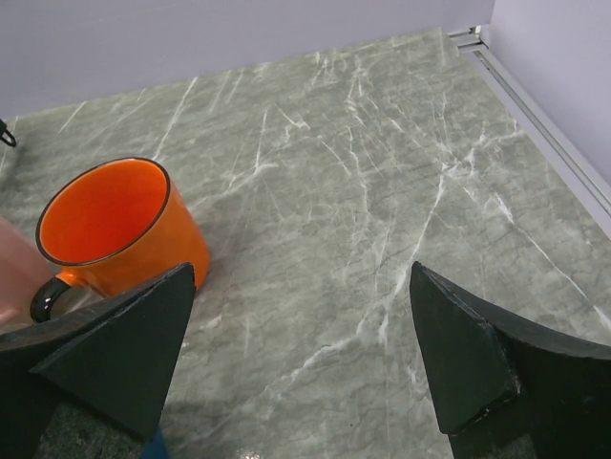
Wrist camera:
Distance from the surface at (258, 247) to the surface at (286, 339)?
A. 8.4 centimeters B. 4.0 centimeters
A.
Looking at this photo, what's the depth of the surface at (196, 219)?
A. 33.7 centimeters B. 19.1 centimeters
A.
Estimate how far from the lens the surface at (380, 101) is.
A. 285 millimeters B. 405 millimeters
B.
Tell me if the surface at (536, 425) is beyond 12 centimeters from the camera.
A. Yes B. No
B.
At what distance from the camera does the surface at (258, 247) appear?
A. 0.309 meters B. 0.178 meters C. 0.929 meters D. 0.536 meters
A.
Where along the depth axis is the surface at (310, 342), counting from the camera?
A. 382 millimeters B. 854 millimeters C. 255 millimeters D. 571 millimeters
C.
